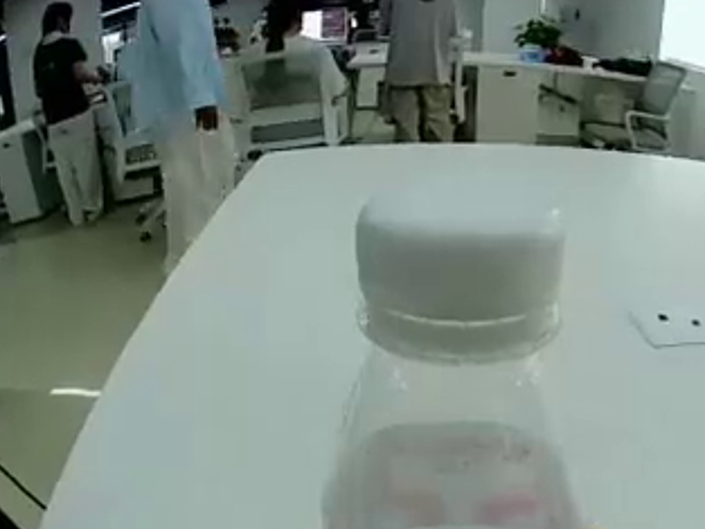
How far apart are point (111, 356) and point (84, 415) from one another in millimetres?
299

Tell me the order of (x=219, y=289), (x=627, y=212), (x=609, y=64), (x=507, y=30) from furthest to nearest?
1. (x=507, y=30)
2. (x=609, y=64)
3. (x=627, y=212)
4. (x=219, y=289)

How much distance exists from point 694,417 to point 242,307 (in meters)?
0.376

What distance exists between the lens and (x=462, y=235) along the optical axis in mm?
56

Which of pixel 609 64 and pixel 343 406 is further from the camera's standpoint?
pixel 609 64

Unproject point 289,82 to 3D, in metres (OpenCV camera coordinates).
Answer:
(-0.347, -0.915, 2.269)

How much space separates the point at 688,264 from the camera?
427 millimetres

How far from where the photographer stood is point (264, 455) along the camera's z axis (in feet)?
0.892

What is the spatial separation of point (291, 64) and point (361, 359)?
218.4 cm

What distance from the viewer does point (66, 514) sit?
235 millimetres

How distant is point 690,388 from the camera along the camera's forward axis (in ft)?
0.895

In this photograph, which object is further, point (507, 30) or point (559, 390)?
point (507, 30)

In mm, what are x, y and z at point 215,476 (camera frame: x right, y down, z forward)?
(-88, 123, 260)

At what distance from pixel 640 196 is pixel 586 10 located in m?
5.810

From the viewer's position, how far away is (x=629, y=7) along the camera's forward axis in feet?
12.931

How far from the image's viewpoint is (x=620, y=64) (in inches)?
116.39

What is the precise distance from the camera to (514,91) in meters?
2.846
